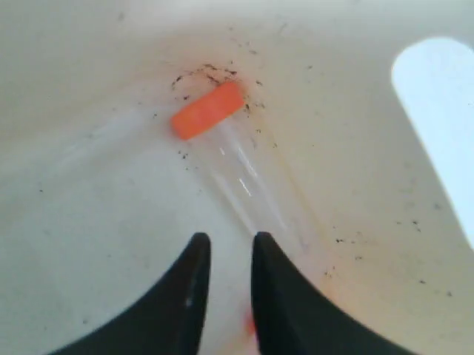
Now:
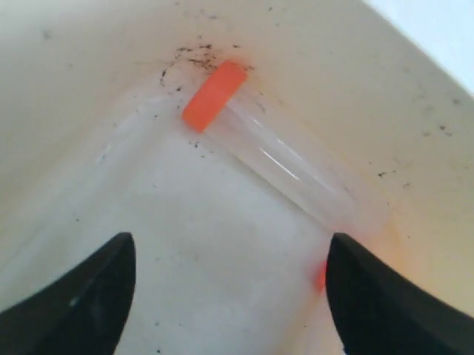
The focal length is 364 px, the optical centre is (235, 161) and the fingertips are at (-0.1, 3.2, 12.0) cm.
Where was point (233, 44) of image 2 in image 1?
[257, 79]
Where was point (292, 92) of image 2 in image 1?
[290, 140]
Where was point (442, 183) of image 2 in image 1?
[393, 268]
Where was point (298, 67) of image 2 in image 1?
[307, 123]
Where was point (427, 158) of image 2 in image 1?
[390, 243]
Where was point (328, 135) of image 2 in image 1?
[305, 190]
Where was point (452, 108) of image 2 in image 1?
[432, 211]
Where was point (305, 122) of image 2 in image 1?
[288, 170]
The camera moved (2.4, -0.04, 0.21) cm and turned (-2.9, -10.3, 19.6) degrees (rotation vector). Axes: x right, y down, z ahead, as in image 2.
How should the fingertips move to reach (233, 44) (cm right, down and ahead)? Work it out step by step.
Same point in image 1: (257, 79)
Lens distortion: small
With the camera's turn undone = (257, 79) rotated by (2.9, 10.3, -19.6) degrees = (290, 44)
Shift in x = 290 − 233 = 57 px
Pixels from centre = 290 − 235 = 55 px
Depth = (focal length × move right − pixels from centre × move ahead) / shift = (364 × 2.4 − 55 × 0.21) / 57 = (873.6 − 11.55) / 57 = 862.05 / 57 = 15.1 cm
Right of the camera = (x − centre x) × depth / focal length = (233 − 235) × 15.1 / 364 = -0.1 cm
Down from the camera = (y − centre y) × depth / focal length = (44 − 161) × 15.1 / 364 = -4.9 cm
Offset = (right, down, depth) − fingertips = (-0.1, -4.9, 15.1) − (-0.1, 3.2, 12.0) = (0.0, -8.1, 3.1) cm
Between the fingers? no
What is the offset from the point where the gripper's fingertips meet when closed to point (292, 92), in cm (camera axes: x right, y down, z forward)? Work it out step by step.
Same point in image 1: (290, 140)
Lens distortion: small
With the camera's turn undone = (290, 140) rotated by (2.9, 10.3, -19.6) degrees = (345, 91)
Shift in x = 345 − 292 = 53 px
Pixels from centre = 345 − 235 = 110 px
Depth = (focal length × move right − pixels from centre × move ahead) / shift = (364 × 2.4 − 110 × 0.21) / 53 = (873.6 − 23.1) / 53 = 850.5 / 53 = 16.0 cm
Right of the camera = (x − centre x) × depth / focal length = (292 − 235) × 16.0 / 364 = 2.5 cm
Down from the camera = (y − centre y) × depth / focal length = (92 − 161) × 16.0 / 364 = -3.0 cm
Offset = (right, down, depth) − fingertips = (2.5, -3.0, 16.0) − (-0.1, 3.2, 12.0) = (2.6, -6.2, 4.0) cm
Between the fingers? no
